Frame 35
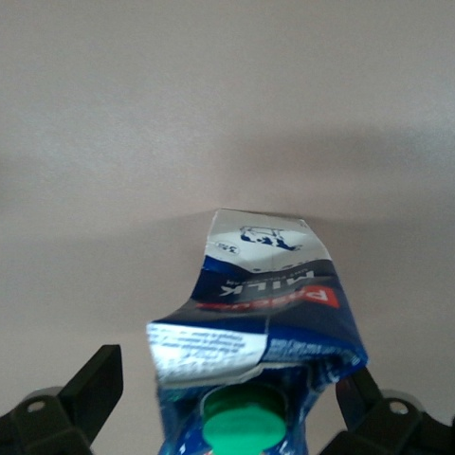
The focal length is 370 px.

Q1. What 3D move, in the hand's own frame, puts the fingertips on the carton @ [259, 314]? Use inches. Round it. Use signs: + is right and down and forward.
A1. [1, -2, -2]

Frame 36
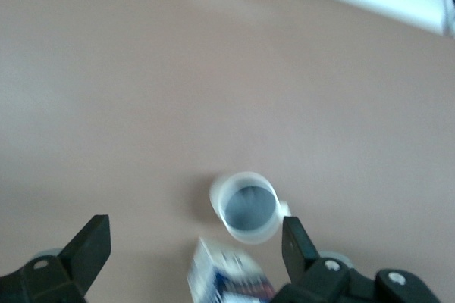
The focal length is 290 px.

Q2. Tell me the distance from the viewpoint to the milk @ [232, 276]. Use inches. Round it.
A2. 15

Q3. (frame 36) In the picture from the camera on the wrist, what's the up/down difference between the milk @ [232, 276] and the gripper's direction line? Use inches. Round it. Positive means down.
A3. 6

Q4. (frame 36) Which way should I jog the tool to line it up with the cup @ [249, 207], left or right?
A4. right

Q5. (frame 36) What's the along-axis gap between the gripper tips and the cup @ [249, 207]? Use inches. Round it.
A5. 10

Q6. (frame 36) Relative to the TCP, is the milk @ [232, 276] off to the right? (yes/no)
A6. Yes

